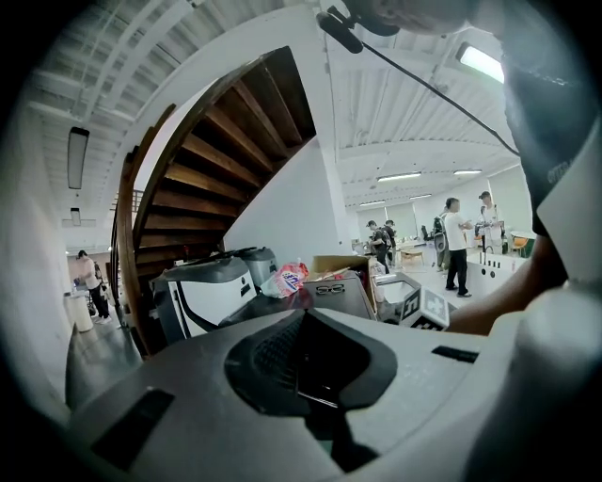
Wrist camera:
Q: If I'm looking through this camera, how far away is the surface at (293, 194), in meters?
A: Around 1.84 meters.
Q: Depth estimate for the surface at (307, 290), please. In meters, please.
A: Around 0.78 meters.
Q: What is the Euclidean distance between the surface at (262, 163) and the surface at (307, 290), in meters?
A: Around 1.50 meters.
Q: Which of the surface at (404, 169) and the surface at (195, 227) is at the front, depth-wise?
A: The surface at (195, 227).
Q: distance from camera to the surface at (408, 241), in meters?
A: Around 5.19 meters.
